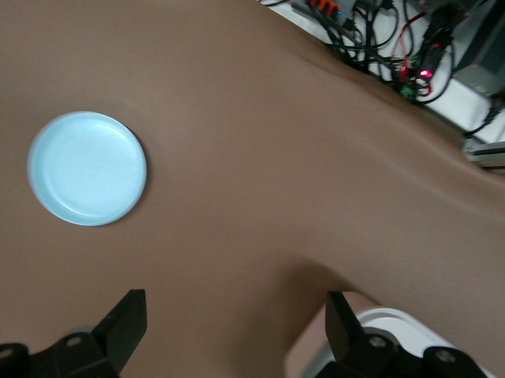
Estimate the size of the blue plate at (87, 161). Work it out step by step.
Real span ≈ 19.1 cm
Edges: (28, 168), (146, 168)
Apparent span = 146 − 28 = 118 px
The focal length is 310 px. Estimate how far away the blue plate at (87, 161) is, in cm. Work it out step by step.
Depth = focal length × real span / apparent span = 310 × 19.1 / 118 = 50.2 cm
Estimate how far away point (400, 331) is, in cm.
38.8
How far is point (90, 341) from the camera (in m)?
0.105
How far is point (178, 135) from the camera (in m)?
0.516
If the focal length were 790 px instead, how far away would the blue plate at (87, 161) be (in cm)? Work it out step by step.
Depth = focal length × real span / apparent span = 790 × 19.1 / 118 = 127.9 cm
